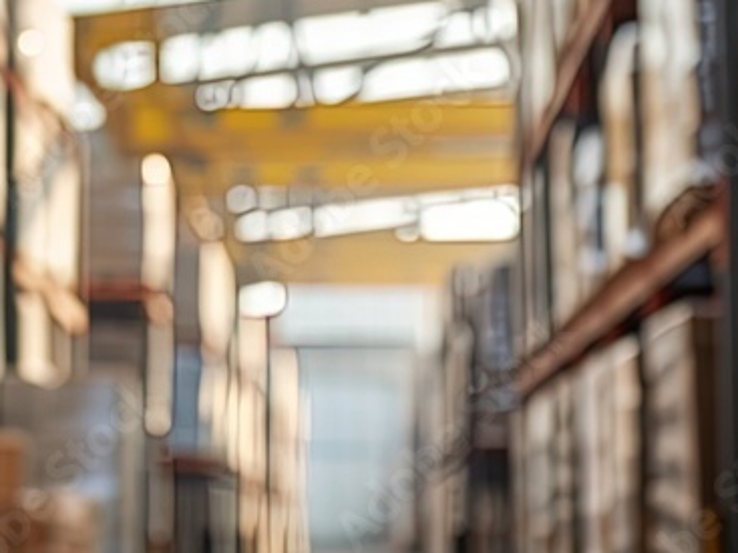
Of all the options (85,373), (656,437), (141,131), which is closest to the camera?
(656,437)

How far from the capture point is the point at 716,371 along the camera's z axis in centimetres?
654

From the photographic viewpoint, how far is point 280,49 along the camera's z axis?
1957 cm

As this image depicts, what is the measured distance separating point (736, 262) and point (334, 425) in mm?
34144

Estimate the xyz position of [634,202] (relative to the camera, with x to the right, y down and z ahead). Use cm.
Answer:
(104, -29, 788)

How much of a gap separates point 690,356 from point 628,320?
9.20 ft

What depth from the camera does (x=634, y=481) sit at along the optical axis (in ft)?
25.3

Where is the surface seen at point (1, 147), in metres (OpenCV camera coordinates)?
(-2.07, -0.72, 11.03)

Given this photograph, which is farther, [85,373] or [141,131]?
[141,131]

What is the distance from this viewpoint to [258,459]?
2667 cm

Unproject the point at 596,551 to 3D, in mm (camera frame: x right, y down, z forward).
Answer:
(1040, 1266, 9199)

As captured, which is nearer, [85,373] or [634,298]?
[634,298]

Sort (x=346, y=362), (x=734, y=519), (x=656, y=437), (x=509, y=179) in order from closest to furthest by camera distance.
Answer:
(x=734, y=519) < (x=656, y=437) < (x=509, y=179) < (x=346, y=362)

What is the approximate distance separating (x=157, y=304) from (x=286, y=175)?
7.64 meters

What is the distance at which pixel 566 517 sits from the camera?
1050 centimetres

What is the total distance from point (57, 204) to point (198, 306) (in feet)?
18.8

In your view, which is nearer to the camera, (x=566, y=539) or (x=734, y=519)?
(x=734, y=519)

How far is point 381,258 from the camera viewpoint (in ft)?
102

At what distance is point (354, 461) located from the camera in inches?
1573

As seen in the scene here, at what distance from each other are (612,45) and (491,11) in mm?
11076

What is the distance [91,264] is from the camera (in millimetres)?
15284

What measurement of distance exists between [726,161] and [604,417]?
9.29 ft

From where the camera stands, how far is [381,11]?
19.0 metres
